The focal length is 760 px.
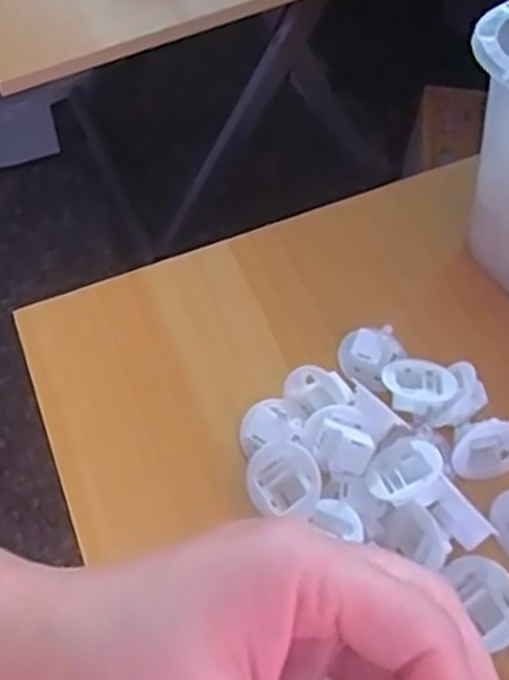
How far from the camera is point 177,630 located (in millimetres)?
196

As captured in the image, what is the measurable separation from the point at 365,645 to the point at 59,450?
0.229m

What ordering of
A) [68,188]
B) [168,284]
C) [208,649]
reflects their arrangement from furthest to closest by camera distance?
1. [68,188]
2. [168,284]
3. [208,649]

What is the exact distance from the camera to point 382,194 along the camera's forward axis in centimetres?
45.2

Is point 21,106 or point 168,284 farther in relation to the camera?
point 21,106

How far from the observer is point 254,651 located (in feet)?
0.648

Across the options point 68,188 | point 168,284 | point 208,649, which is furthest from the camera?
point 68,188

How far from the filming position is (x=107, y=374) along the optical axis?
39.9 cm

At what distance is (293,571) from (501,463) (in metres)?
0.203

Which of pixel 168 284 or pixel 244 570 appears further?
pixel 168 284

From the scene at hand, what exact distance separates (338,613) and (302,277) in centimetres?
27.2

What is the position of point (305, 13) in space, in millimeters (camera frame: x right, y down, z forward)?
(53, -342, 761)

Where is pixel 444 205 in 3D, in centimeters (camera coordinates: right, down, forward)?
(10.9, -8.2, 45.9)

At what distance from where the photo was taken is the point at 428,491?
0.348 m

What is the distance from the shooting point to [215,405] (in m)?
0.403

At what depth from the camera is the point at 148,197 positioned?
1059mm

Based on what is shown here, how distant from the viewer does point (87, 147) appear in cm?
111.3

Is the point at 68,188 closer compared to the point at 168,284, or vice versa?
the point at 168,284

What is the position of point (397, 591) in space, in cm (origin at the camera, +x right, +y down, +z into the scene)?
(3.2, 5.7, 20.1)

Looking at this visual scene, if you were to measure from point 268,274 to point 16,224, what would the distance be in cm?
69.4

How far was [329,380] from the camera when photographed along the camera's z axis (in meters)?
0.376

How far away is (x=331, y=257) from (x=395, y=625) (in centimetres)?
28.1

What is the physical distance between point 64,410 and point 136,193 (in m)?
0.722
